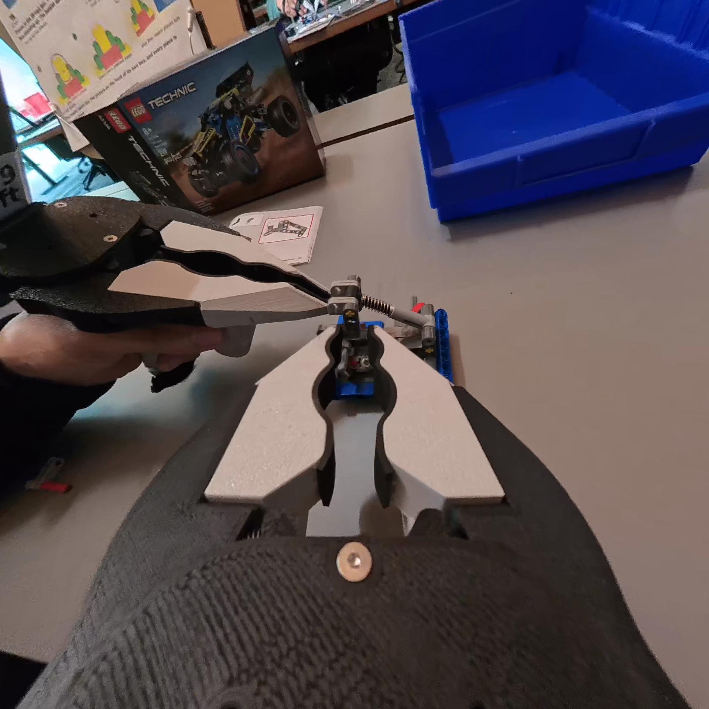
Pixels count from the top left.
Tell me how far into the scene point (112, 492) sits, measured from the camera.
around 0.204 meters
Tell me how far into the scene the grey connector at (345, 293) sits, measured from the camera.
around 0.147 meters
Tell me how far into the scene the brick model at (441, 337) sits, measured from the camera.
around 0.176 meters
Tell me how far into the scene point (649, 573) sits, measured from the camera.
around 0.113 meters
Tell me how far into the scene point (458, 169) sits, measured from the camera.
around 0.220 meters
